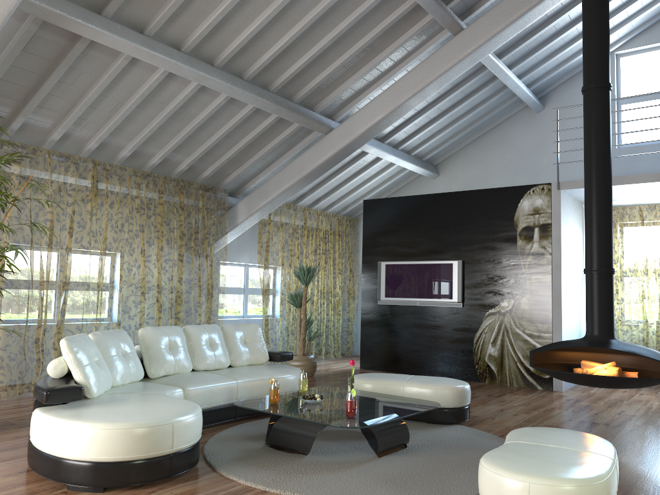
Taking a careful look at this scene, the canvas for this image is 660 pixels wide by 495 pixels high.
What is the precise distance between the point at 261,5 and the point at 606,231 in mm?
3761

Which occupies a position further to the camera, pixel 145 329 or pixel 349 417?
pixel 145 329

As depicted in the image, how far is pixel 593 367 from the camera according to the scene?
16.0 feet

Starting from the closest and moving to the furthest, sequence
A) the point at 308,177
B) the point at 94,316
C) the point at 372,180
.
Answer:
the point at 308,177, the point at 372,180, the point at 94,316

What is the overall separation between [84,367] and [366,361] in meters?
5.42

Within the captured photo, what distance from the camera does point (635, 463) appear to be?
3.94 m

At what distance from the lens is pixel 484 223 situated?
7754 millimetres

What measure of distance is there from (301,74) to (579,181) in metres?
3.64

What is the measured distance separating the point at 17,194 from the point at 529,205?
887cm

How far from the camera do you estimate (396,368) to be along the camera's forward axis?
8.35 metres

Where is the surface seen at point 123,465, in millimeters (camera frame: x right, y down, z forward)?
(-1133, 1193, 3135)

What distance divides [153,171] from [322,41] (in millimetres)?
2772

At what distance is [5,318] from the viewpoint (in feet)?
32.5

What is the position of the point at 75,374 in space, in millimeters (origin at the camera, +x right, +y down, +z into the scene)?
(-1663, 833, 3739)

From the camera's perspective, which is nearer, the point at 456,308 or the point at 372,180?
the point at 456,308

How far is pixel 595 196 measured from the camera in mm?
4936

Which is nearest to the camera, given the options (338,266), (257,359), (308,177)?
(257,359)

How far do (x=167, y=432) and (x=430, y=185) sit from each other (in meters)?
7.67

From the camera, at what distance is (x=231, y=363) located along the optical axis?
17.9 feet

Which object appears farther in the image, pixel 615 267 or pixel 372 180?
pixel 615 267

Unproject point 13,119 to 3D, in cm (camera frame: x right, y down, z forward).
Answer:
(-311, -126, 562)

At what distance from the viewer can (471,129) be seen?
9.43m

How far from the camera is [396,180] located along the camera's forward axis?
10.2 m
